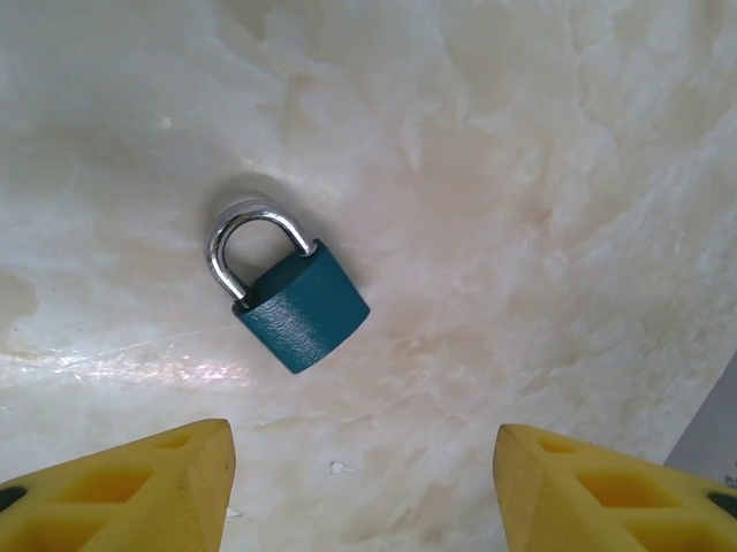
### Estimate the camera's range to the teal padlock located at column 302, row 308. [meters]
0.148 m.

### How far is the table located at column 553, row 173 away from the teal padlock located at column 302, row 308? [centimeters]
13.4 cm.

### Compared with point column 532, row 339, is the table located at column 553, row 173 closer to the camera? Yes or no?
Yes.

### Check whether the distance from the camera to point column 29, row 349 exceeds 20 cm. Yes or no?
No.

